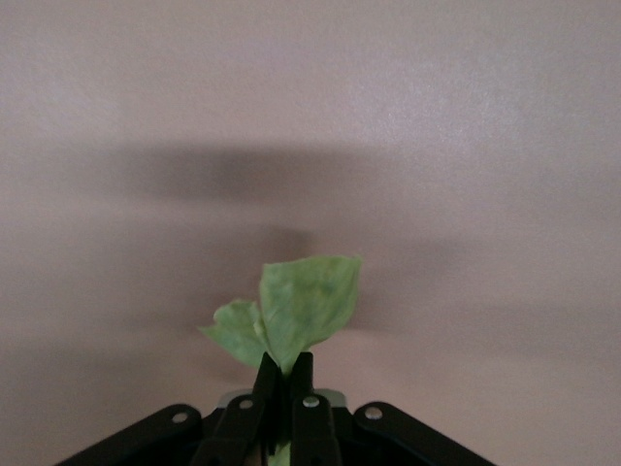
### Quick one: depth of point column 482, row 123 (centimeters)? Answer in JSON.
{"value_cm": 19.2}

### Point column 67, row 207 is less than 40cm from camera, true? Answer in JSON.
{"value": true}

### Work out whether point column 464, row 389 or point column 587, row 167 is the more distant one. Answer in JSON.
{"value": "point column 464, row 389"}

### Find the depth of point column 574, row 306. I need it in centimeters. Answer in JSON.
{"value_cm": 21.2}

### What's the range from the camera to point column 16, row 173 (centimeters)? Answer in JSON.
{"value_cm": 22.0}

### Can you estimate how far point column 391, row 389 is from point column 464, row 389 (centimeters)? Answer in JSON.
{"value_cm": 4.5}

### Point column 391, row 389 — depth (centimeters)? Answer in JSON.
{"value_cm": 23.5}

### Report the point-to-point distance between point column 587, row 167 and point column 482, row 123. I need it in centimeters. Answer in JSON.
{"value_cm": 5.9}

